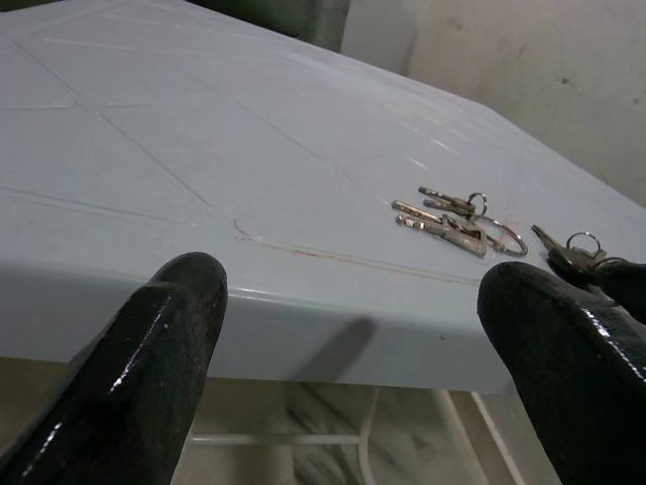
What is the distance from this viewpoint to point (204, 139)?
241mm

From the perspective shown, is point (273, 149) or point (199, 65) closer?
point (273, 149)

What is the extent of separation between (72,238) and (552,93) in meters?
1.15

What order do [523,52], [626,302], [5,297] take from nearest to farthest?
[5,297]
[626,302]
[523,52]

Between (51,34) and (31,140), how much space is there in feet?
0.65

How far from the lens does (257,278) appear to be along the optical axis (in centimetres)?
15.0

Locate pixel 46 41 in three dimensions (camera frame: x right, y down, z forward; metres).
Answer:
(-0.203, -0.142, 0.293)

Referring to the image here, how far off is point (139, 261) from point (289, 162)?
0.458 feet

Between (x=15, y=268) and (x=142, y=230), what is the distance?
1.60 inches

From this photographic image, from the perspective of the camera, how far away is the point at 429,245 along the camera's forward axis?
0.23 meters

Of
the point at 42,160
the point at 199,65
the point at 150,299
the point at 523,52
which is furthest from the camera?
the point at 523,52

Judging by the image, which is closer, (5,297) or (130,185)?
(5,297)

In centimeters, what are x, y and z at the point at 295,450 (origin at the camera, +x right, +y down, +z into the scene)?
(-7.7, 45.7, 89.8)

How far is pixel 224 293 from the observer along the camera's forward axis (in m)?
0.10

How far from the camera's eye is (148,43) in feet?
1.28

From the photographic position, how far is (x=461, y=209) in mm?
284

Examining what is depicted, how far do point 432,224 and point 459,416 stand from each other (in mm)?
1032

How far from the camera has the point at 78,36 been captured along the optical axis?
1.085 ft

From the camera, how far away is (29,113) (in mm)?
193

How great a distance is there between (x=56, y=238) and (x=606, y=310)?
14.7 cm

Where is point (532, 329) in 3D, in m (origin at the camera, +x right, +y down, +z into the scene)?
(0.039, 0.017, 0.080)

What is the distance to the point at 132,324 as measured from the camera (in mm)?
65
